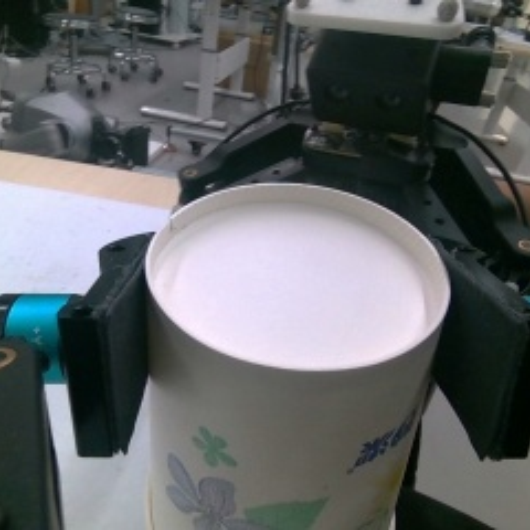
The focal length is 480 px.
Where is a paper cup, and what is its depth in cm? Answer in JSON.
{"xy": [299, 281], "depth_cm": 9.2}
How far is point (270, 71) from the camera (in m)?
3.15
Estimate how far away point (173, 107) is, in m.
2.88
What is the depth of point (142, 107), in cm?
276.2
